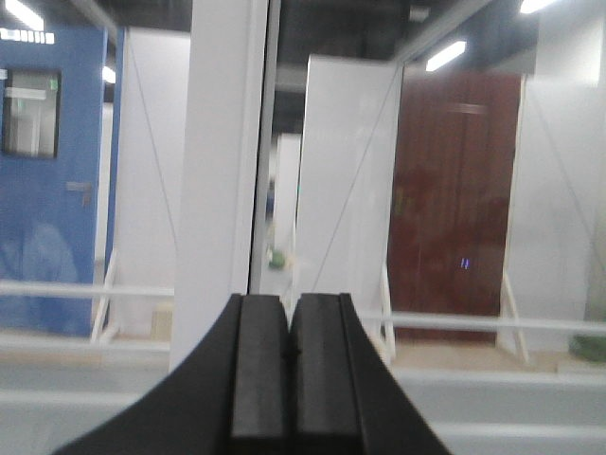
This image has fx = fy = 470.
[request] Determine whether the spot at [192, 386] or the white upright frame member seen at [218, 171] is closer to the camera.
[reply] spot at [192, 386]
